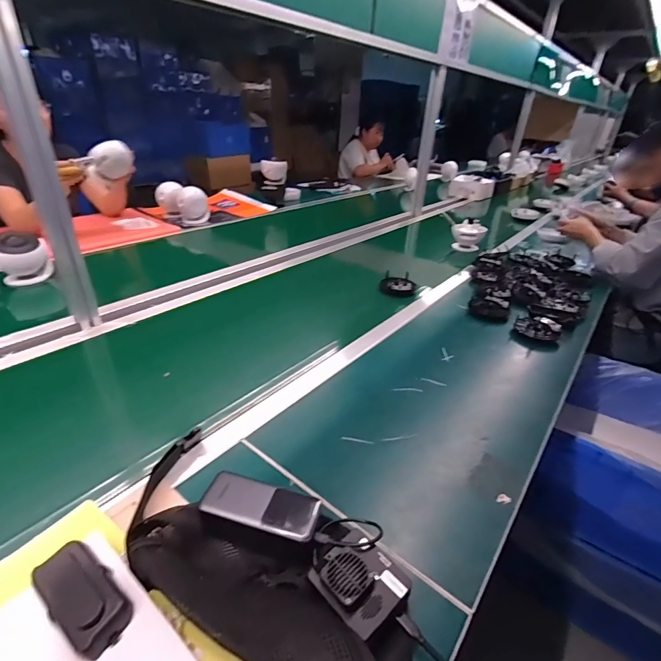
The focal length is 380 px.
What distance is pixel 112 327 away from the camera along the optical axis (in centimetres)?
82.1

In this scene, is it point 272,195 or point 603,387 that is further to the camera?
point 272,195

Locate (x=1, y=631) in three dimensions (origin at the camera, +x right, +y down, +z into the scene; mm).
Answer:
(-289, 265, 335)

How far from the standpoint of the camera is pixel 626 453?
2.629ft

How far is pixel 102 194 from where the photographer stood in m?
1.477

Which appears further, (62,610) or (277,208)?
(277,208)

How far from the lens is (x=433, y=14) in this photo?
1331 millimetres

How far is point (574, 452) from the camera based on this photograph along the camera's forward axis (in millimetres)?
876

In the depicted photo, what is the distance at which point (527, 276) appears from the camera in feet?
3.644

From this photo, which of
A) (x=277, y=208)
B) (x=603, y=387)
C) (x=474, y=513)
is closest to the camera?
(x=474, y=513)

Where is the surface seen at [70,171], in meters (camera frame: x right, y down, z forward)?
(-0.726, -0.443, 1.065)

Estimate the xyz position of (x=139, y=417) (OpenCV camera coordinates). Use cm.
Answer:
(-44.2, 20.2, 88.0)

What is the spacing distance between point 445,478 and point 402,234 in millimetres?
1505

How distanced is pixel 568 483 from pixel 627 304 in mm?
740

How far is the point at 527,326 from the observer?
875 mm

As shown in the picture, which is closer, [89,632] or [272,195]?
[89,632]

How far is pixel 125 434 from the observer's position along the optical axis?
0.861 meters

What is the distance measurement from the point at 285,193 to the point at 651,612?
1.917 m

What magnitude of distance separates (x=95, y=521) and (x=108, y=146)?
1207 millimetres

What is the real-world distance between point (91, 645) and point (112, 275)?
1.387 m

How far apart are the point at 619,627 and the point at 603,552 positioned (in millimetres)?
199

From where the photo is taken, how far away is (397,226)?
1.813 meters

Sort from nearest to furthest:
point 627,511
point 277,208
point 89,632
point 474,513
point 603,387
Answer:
point 89,632 < point 474,513 < point 627,511 < point 603,387 < point 277,208
